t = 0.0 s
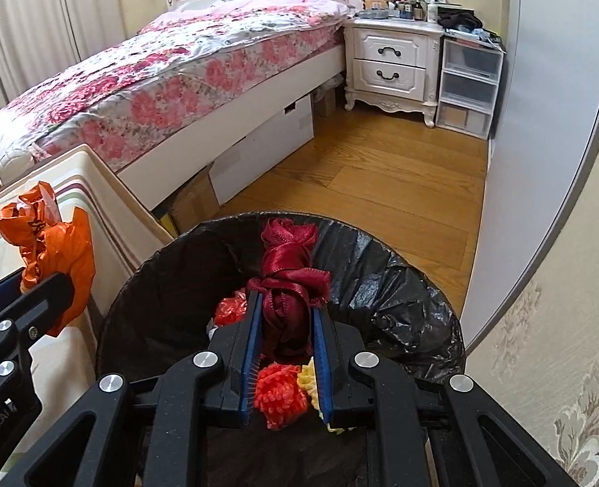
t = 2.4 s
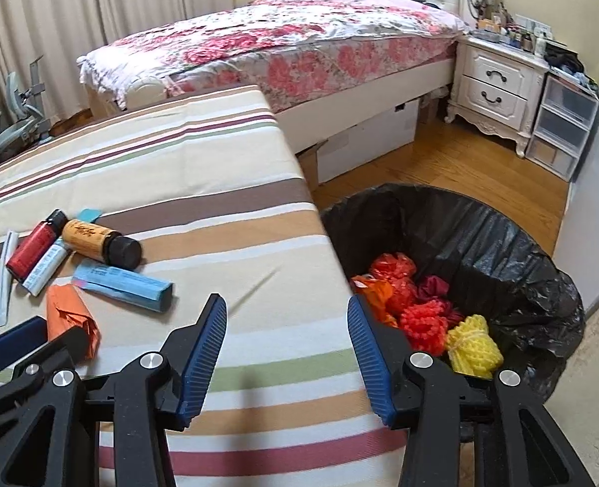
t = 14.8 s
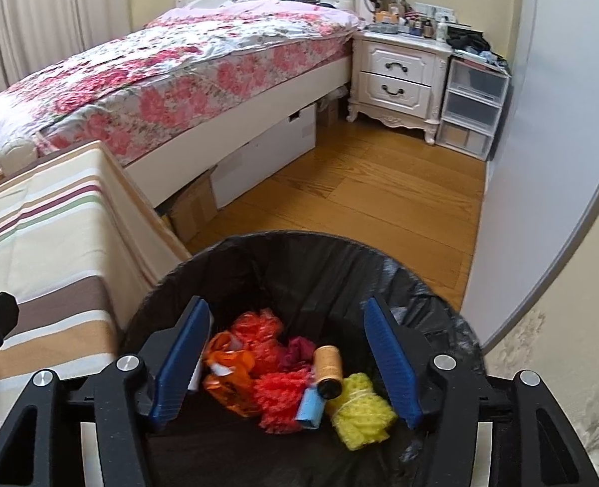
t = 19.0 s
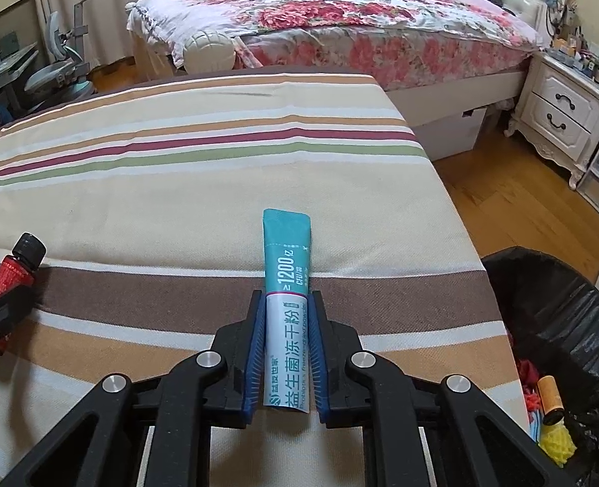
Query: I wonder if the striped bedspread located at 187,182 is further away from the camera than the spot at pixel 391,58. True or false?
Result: false
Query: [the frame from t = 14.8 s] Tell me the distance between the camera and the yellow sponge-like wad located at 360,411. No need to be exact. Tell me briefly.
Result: Close to 0.2 metres.
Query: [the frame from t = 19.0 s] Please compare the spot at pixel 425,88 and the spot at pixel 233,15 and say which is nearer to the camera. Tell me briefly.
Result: The spot at pixel 233,15.
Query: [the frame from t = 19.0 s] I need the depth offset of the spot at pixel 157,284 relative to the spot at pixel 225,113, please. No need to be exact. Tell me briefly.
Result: Around -0.1 metres, I think.
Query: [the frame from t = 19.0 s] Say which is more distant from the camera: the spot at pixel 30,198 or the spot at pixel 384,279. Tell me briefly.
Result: The spot at pixel 30,198, I'd say.
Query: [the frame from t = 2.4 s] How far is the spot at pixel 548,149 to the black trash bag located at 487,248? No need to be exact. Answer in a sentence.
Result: I'd say 1.6 metres.
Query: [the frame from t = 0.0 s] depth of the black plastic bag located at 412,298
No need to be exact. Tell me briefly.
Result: 0.2 metres or so.
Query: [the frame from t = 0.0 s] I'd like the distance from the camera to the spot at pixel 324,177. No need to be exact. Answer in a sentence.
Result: It's 1.3 metres away.
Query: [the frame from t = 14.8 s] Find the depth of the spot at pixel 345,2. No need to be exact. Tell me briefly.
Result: Roughly 1.5 metres.
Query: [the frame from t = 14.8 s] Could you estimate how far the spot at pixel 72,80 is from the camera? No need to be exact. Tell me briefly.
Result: Looks like 0.6 metres.
